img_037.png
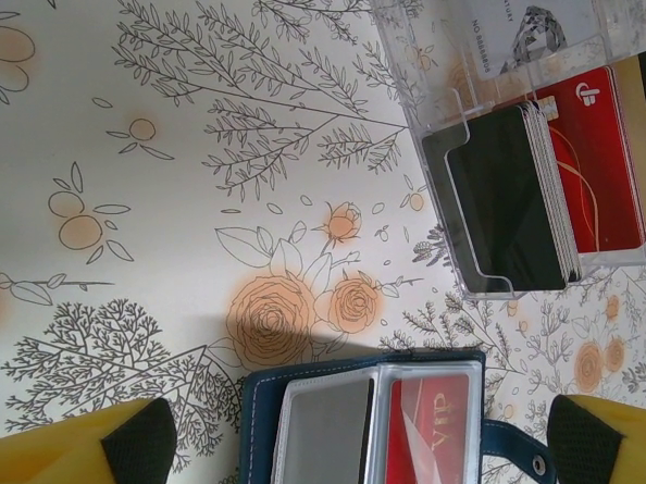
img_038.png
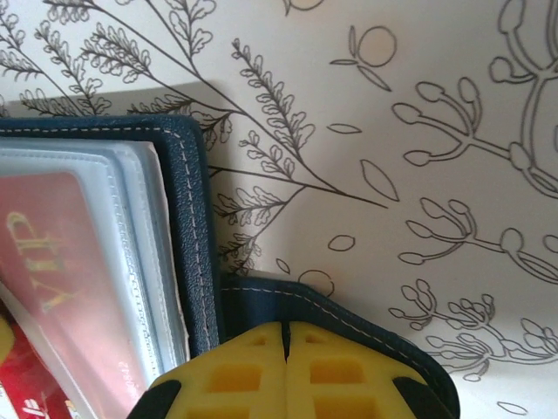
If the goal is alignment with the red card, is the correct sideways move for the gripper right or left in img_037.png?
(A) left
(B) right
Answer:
(B)
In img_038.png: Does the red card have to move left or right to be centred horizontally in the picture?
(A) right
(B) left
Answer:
(A)
